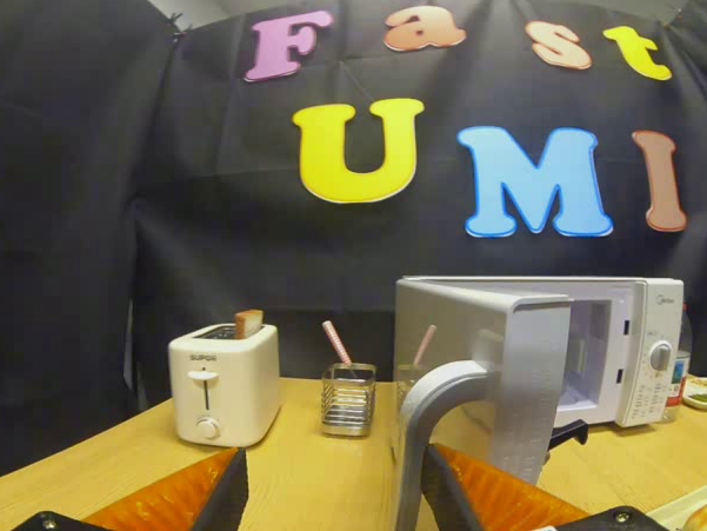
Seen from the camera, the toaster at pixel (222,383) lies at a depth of 46.7 centimeters.
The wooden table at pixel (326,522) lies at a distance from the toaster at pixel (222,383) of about 25.0 centimeters.
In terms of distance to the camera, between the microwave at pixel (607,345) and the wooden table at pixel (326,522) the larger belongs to the microwave.
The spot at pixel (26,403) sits 50.9 centimeters from the camera.
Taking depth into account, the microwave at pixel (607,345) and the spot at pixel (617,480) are 21.3 centimeters apart.
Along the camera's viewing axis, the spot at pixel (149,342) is 87.9 centimeters out.
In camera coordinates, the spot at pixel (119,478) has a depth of 34.5 centimeters.
